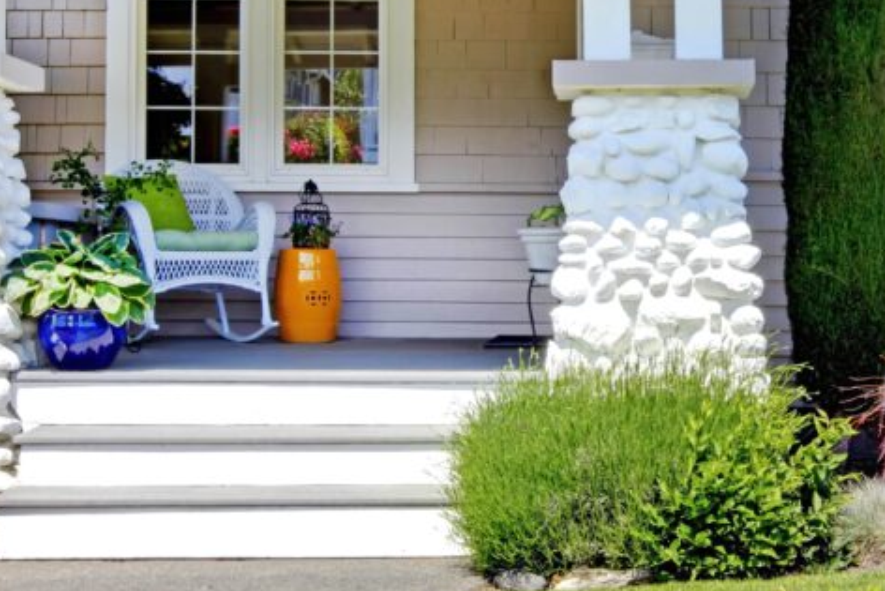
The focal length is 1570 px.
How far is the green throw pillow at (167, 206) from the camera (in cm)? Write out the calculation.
Edges: (133, 192), (194, 229)
Physical size ~ 33.2 cm
Size in the image = sqrt((194 - 133)**2 + (229 - 192)**2) = 71 px
Distance = focal length * physical size / size in the image = 1570 * 33.2 / 71 = 734.1 cm
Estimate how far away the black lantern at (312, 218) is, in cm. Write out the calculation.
Edges: (310, 179), (310, 248)
Physical size ~ 33.3 cm
Size in the image = 248 - 179 = 69 px
Distance = focal length * physical size / size in the image = 1570 * 33.3 / 69 = 757.7 cm
